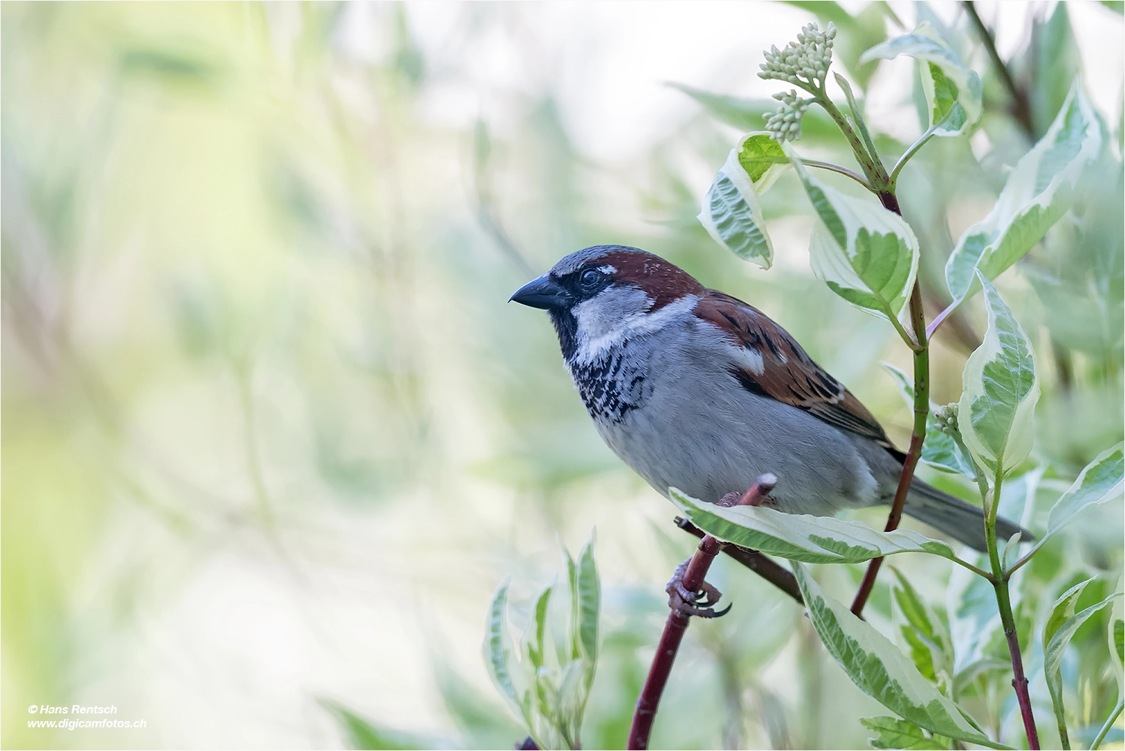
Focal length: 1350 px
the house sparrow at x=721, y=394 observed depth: 37.9 cm.
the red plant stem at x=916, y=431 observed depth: 27.9 cm.
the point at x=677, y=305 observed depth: 40.4 cm.
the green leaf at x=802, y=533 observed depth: 27.2 cm.
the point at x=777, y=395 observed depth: 39.2 cm.
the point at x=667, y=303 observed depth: 40.5 cm.
